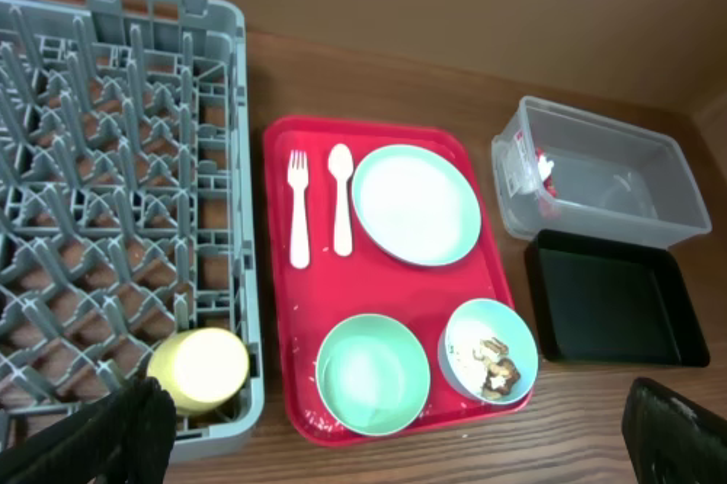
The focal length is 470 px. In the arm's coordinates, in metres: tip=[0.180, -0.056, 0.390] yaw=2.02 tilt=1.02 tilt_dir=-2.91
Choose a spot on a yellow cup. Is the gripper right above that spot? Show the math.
Yellow cup: at (199, 362)
Going straight down, the gripper lands at: (243, 480)
Offset right in the image ≈ -0.053 m
Offset up in the image ≈ 0.075 m
Image right, in the arm's axes = (cos(yaw), sin(yaw)) = (cos(2.02), sin(2.02)) = (-0.434, 0.901)
Image up, in the arm's axes = (-sin(yaw), cos(yaw)) = (-0.901, -0.434)
Move = offset right · image right + offset up · image up = -0.053 · (-0.434, 0.901) + 0.075 · (-0.901, -0.434) = (-0.045, -0.080) m
New position = tip + move = (0.180, -0.056) + (-0.045, -0.080) = (0.135, -0.136) m
Distance to move = √((-0.045)² + (-0.080)²) = 0.092 m
Lined up (within 0.02 m)? 0.092 ≥ 0.02, so no
